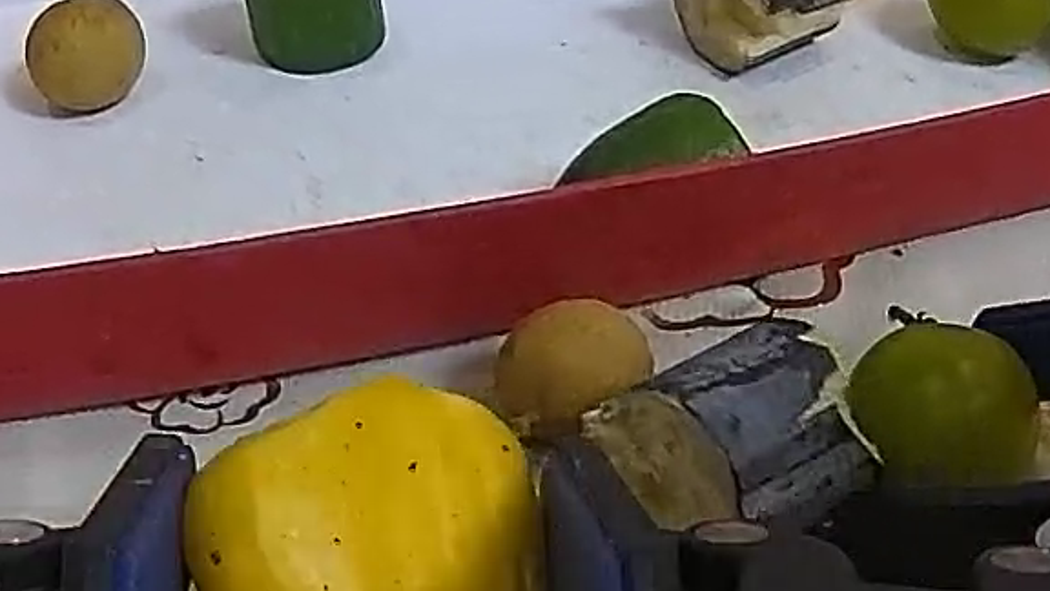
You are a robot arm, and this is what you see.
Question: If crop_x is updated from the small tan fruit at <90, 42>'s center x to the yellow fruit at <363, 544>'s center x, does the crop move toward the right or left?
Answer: Right

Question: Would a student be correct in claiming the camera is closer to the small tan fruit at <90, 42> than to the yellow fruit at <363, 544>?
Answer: No

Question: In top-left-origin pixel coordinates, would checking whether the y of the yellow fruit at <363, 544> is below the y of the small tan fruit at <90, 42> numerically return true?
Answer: No

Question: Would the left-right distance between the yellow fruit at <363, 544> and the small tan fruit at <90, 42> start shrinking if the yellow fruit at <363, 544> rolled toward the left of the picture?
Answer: Yes

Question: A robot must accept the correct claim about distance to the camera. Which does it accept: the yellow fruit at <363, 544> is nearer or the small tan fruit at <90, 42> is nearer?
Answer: The yellow fruit is nearer

